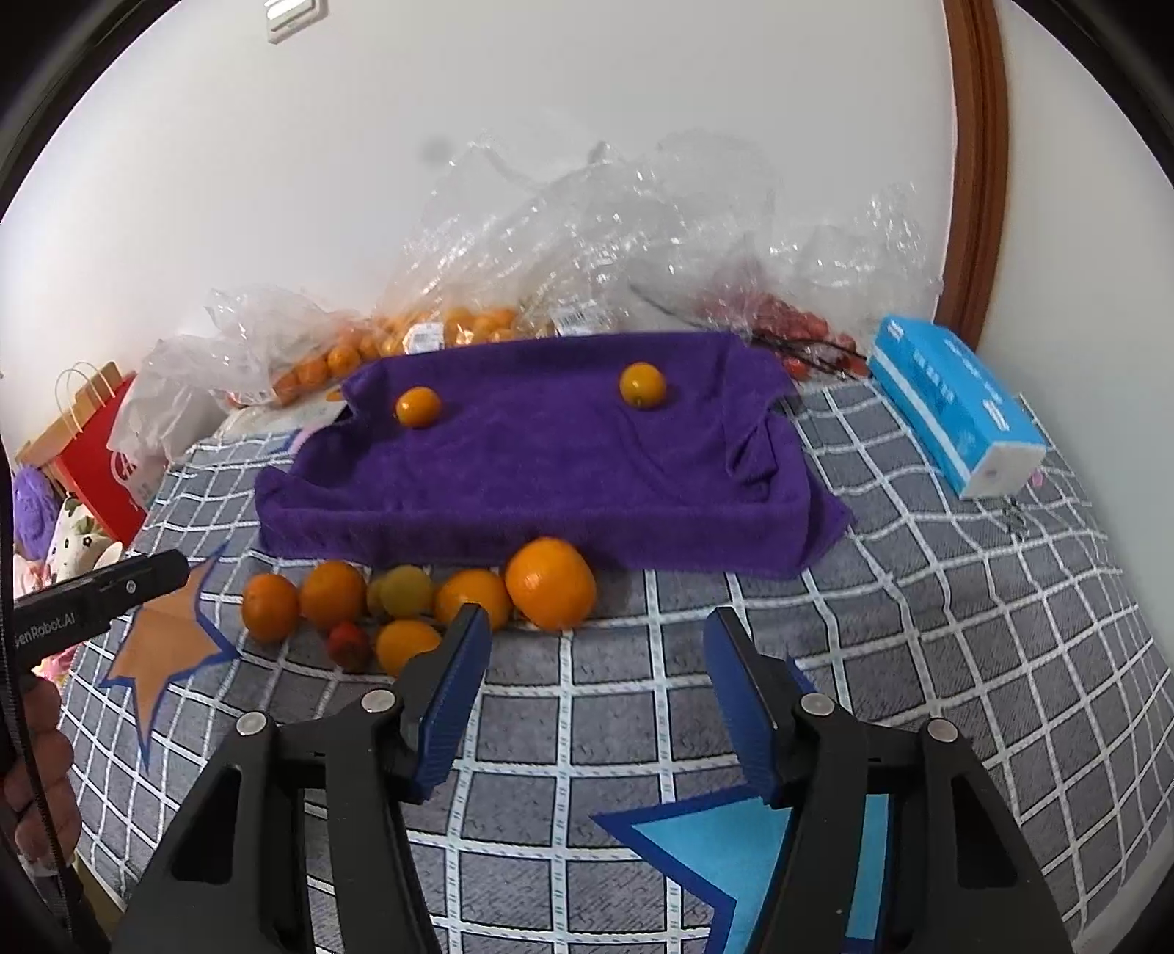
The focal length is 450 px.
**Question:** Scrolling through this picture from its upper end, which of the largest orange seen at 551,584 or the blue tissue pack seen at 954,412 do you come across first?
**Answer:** the blue tissue pack

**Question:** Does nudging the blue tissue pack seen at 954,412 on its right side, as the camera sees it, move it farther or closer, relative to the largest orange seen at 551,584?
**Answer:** closer

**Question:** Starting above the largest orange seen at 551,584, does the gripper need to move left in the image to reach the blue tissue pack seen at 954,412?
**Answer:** no

